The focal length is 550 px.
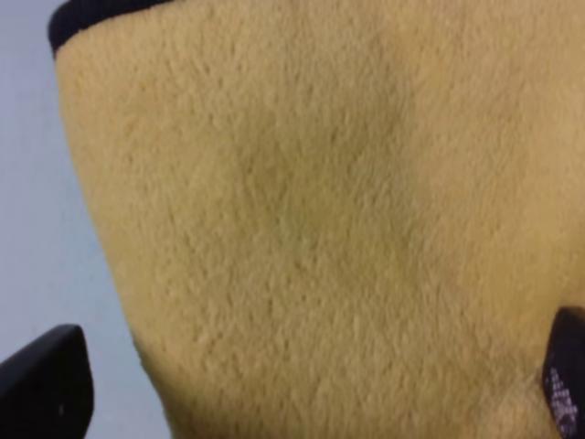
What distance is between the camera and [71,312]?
0.20 m

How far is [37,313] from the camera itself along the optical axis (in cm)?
20.6

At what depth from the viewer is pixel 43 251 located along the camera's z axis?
0.21 meters

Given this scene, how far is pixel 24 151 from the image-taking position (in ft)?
0.69

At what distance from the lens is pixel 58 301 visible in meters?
0.20

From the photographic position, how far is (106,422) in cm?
19.6

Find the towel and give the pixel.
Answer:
(320, 230)
